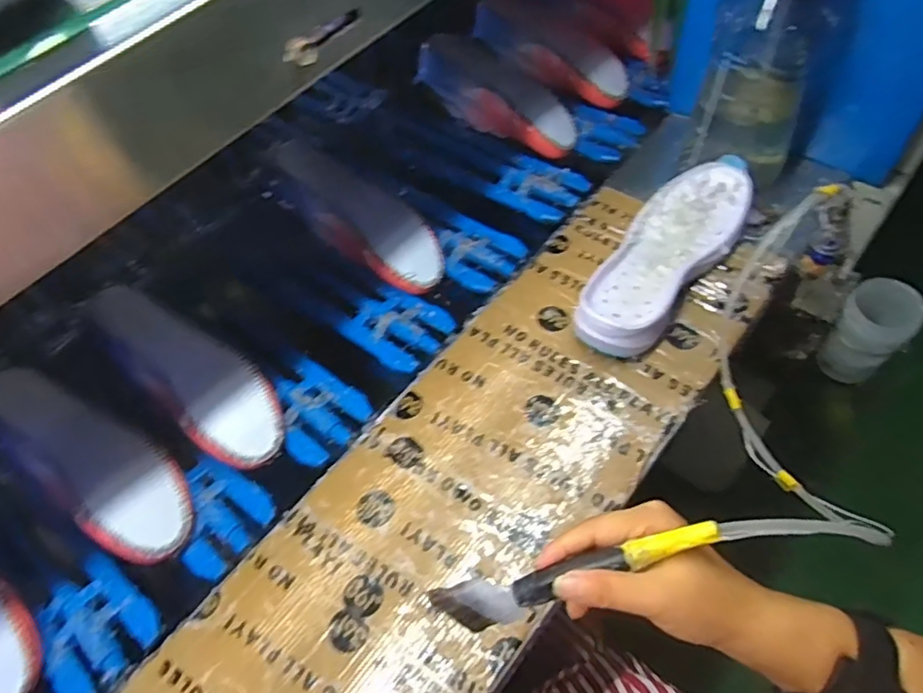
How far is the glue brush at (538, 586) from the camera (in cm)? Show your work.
Edge pixels: (445, 613), (721, 537)
True span across the view ≈ 16.5 cm
Apparent span = √((721 - 445)² + (613 - 537)²) = 286 px
Focal length ≈ 610 px
Depth = focal length × true span / apparent span = 610 × 16.5 / 286 = 35.2 cm
